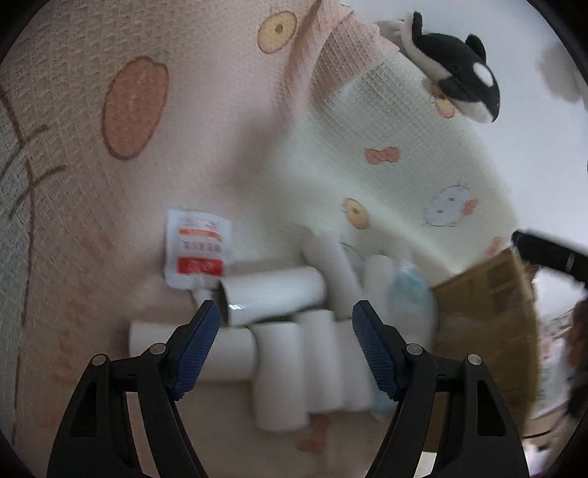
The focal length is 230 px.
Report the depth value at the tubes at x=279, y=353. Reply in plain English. Somewhere near 17.7 cm.
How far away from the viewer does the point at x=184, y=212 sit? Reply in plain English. 20.4 cm.
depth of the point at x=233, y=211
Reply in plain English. Somewhere near 25.1 cm.
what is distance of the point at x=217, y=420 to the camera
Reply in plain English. Roughly 15.0 cm.
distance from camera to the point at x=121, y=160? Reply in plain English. 10.4 cm, roughly.
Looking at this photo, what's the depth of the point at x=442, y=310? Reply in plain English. Depth: 24.7 cm.
